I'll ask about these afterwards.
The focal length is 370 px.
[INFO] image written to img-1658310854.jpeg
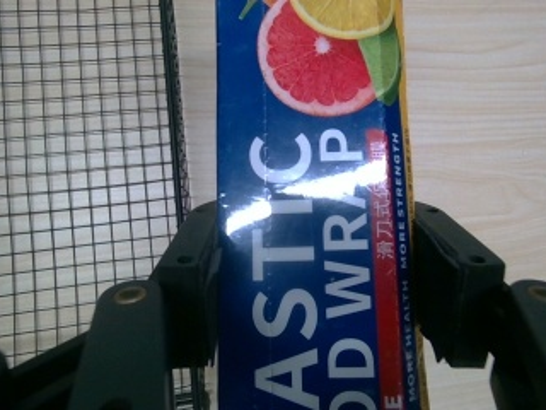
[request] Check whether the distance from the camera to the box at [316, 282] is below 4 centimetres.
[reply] no
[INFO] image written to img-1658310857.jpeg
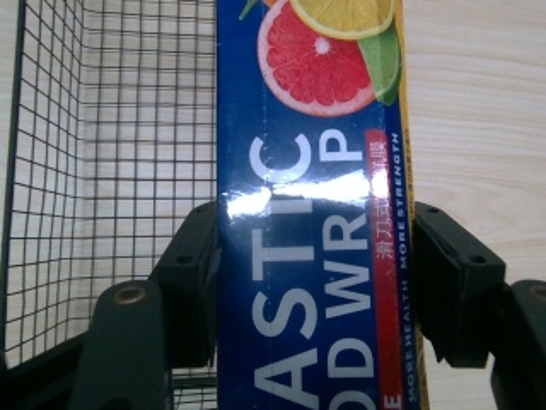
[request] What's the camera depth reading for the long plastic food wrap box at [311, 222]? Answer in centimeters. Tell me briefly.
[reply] Depth: 8 centimetres.
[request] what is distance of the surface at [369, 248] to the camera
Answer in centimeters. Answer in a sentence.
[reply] It's 8 centimetres away.
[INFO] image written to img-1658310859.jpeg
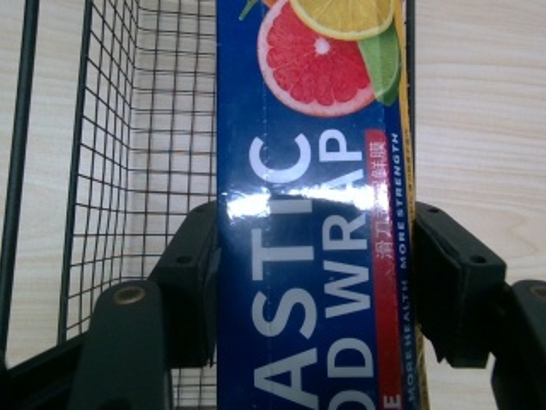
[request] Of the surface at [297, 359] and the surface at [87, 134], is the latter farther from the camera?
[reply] yes
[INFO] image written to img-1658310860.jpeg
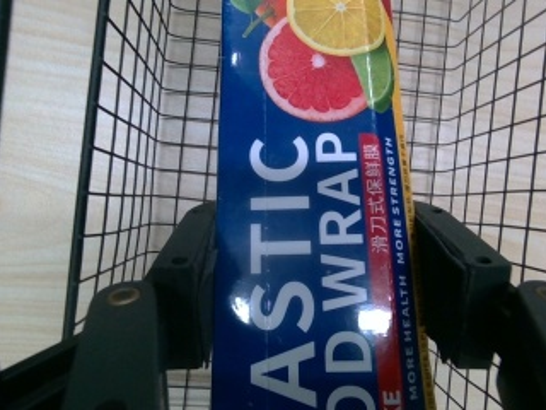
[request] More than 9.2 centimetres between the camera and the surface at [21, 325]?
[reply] yes
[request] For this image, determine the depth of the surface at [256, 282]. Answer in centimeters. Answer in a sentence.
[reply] That's 8 centimetres.
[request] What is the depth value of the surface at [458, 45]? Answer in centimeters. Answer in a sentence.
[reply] It's 19 centimetres away.
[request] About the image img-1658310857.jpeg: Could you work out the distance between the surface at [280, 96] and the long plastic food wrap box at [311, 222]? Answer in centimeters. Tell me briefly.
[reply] About 3 centimetres apart.
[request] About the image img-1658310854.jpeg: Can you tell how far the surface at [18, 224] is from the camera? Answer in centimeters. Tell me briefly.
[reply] 24 centimetres, roughly.
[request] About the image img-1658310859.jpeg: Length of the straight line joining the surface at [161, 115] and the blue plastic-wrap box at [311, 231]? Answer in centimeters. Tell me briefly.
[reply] Close to 18 centimetres.
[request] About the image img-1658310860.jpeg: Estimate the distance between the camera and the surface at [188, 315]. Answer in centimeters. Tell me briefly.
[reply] Around 7 centimetres.
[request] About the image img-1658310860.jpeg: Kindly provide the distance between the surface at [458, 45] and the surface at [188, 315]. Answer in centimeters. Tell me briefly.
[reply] approx 19 centimetres
